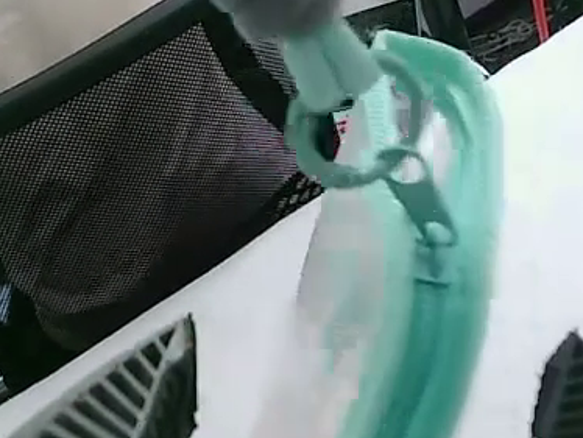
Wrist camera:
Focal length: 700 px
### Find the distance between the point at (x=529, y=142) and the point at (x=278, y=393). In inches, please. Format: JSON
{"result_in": 8.4}

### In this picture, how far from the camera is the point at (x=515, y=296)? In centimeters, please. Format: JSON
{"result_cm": 35.1}

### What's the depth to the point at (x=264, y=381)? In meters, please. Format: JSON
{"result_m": 0.394}

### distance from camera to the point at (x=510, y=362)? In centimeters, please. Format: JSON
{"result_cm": 32.4}

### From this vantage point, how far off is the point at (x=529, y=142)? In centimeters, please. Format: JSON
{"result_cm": 44.1}

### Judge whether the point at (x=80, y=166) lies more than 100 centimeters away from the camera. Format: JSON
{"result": false}

